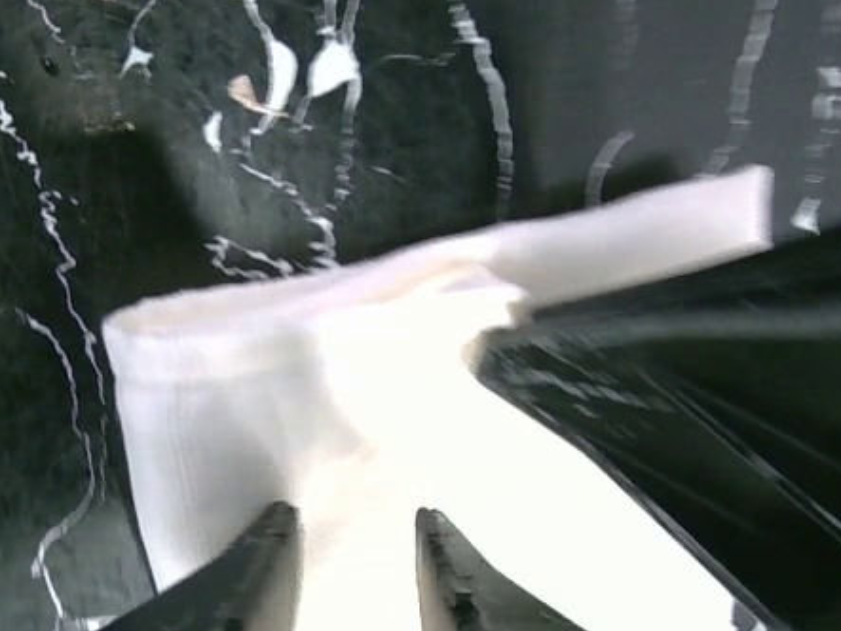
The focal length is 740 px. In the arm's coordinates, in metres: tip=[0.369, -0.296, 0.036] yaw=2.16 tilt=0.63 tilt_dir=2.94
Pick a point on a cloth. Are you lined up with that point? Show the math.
Cloth: at (323, 392)
Spot straight below the gripper: (339, 503)
Gap right in the image: about -0.003 m
Gap up in the image: about 0.026 m
Image right, in the arm's axes = (cos(yaw), sin(yaw)) = (cos(2.16), sin(2.16)) = (-0.556, 0.831)
Image up, in the arm's axes = (-sin(yaw), cos(yaw)) = (-0.831, -0.556)
Move = gap right * image right + gap up * image up = -0.003 * (-0.556, 0.831) + 0.026 * (-0.831, -0.556) = (-0.020, -0.017) m
Target = tip + move = (0.369, -0.296) + (-0.020, -0.017) = (0.349, -0.313) m
Length of the move = sqrt((-0.020)^2 + (-0.017)^2) = 0.026 m
Lined up (within 0.02 m)? 0.026 >= 0.02, so no
